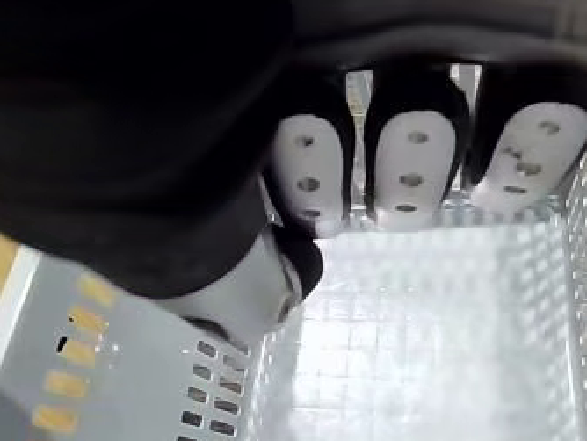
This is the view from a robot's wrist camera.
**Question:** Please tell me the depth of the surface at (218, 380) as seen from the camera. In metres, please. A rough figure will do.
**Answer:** 0.32 metres

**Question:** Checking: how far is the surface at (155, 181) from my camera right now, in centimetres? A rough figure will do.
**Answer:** 6 centimetres

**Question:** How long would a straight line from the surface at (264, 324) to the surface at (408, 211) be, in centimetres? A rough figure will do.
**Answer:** 4 centimetres

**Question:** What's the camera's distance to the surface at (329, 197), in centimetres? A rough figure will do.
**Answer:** 10 centimetres

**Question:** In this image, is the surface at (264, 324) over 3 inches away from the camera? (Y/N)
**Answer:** Y

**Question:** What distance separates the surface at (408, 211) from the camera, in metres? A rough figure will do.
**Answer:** 0.11 metres

